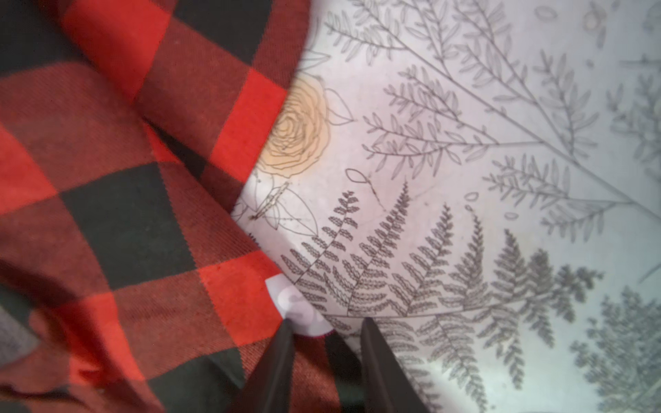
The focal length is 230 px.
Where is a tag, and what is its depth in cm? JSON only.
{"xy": [297, 304], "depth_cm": 8.9}
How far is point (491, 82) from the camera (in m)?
0.090
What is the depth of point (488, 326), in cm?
9.5
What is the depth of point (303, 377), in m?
0.090
